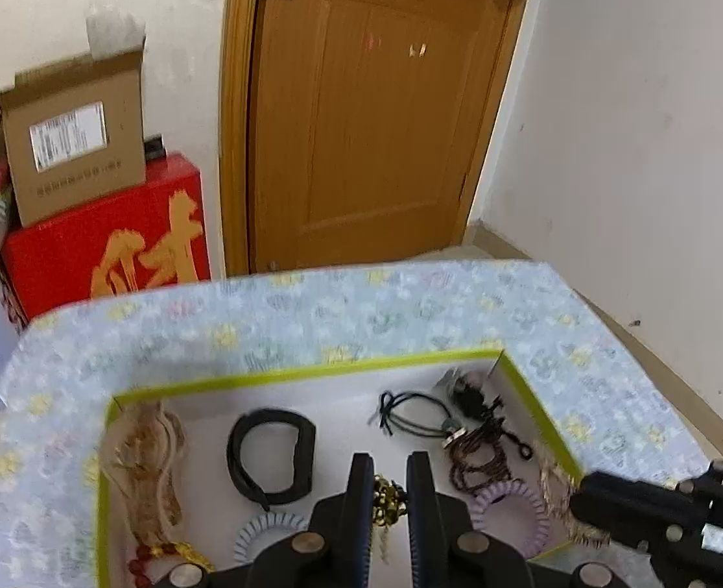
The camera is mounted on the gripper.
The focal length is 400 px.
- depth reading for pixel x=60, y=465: 195 mm.
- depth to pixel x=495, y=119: 1263 mm.
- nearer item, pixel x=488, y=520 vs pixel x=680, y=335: Pixel x=488, y=520.
